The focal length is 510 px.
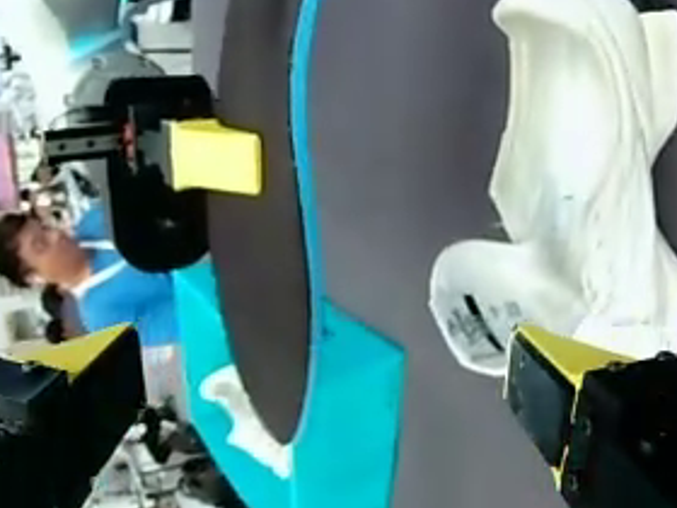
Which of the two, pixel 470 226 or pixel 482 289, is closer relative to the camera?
pixel 482 289

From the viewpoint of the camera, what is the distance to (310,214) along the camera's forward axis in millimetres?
157

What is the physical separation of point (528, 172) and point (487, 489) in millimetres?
355

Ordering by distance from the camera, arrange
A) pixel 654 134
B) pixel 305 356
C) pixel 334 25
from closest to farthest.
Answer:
1. pixel 305 356
2. pixel 654 134
3. pixel 334 25

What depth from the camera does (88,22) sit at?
321 mm

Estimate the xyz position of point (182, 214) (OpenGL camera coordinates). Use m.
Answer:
(-0.088, 0.021, -0.281)

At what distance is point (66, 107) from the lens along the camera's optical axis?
31.0cm

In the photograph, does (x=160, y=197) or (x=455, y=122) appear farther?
(x=455, y=122)

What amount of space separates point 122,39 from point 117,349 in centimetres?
35.4

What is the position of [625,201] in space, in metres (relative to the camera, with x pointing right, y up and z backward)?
(0.141, 0.019, -0.223)

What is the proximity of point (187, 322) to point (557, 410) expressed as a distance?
0.761 meters

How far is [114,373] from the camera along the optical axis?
3.67 inches

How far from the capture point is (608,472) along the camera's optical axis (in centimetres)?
6.8

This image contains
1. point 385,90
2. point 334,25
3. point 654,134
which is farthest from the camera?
point 334,25

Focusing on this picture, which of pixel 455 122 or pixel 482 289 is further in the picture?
pixel 455 122

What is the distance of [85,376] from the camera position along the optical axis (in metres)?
0.081

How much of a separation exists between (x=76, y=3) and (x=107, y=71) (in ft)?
0.220

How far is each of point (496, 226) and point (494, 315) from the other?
17.4 cm

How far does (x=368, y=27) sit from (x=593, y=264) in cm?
36.4

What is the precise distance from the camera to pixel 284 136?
0.517 feet

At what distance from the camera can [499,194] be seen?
0.260 m

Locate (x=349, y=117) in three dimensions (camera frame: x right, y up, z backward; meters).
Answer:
(0.012, 0.149, -0.546)

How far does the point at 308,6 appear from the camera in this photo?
5.43 inches
